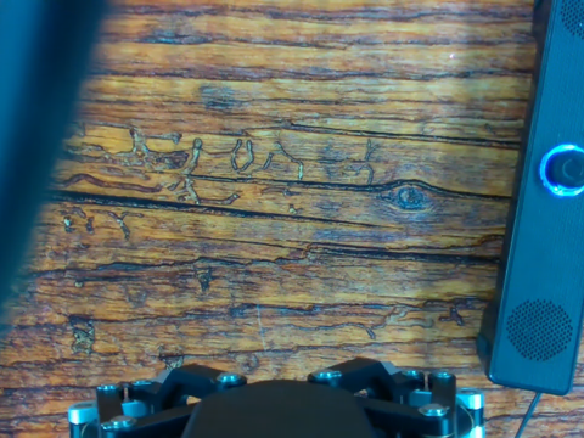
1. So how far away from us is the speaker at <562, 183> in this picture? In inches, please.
Around 15.4 inches.
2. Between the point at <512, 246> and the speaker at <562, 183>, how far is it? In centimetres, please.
Around 5.6 centimetres, point to point.
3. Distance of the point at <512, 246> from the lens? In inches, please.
15.6 inches.
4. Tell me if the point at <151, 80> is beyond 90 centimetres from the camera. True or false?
false
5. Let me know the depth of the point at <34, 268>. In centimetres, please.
About 43.9 centimetres.
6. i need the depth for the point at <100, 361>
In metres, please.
About 0.443 metres.
